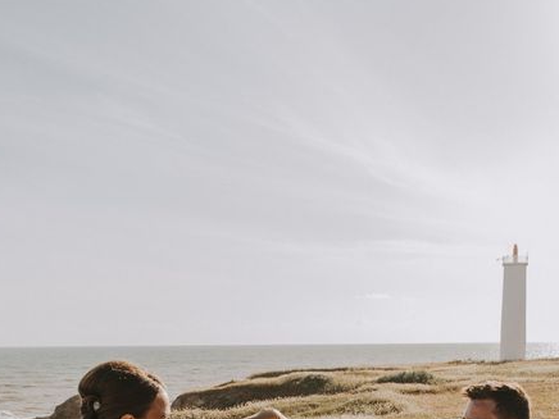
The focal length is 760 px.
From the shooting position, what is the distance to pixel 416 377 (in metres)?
43.9

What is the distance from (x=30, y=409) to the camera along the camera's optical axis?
7179 cm

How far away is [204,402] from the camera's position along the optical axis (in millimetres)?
42332

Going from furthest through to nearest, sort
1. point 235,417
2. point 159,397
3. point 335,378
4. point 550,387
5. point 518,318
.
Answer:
point 518,318, point 335,378, point 550,387, point 235,417, point 159,397

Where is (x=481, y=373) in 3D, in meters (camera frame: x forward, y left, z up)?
(48.72, -12.91, -10.50)

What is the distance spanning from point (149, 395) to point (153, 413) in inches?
4.2

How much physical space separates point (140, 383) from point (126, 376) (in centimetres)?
9

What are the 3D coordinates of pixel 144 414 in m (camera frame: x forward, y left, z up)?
(3.92, 0.68, -1.03)

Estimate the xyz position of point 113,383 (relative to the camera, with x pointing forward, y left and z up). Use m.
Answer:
(3.81, 0.81, -0.85)

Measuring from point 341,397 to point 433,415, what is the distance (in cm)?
868

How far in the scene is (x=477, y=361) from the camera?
6999 cm

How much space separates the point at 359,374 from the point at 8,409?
37.5 metres

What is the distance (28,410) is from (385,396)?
48.4 meters

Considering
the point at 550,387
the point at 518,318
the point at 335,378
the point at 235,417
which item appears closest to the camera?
the point at 235,417

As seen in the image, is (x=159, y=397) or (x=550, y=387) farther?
(x=550, y=387)

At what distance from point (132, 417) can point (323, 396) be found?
1274 inches

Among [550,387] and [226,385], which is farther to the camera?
[226,385]

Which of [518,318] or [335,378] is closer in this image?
[335,378]

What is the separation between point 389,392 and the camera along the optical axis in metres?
33.8

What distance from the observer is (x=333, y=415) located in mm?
27150

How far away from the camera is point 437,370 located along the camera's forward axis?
172 feet

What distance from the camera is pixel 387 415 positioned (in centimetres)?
2601

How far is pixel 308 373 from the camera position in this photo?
45.2 metres
